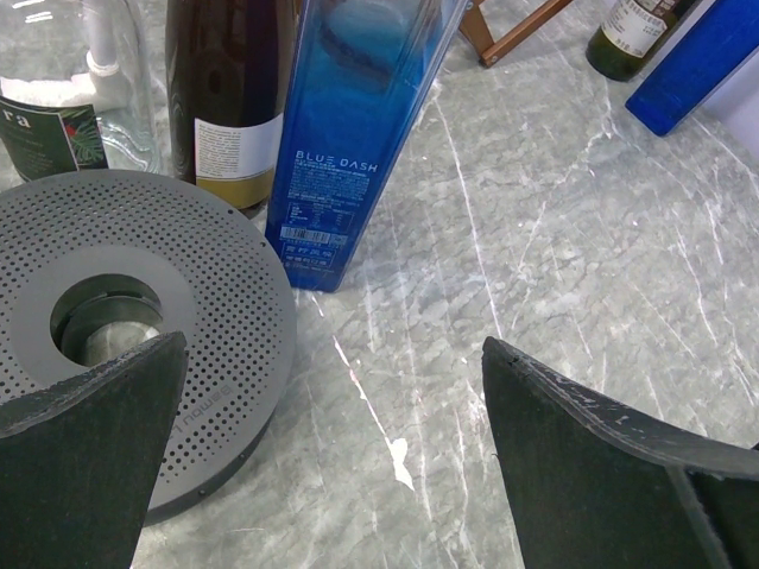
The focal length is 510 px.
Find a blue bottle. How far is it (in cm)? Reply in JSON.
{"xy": [374, 40], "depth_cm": 20.5}
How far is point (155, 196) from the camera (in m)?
0.310
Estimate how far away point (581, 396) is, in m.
0.098
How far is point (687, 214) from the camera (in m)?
0.535
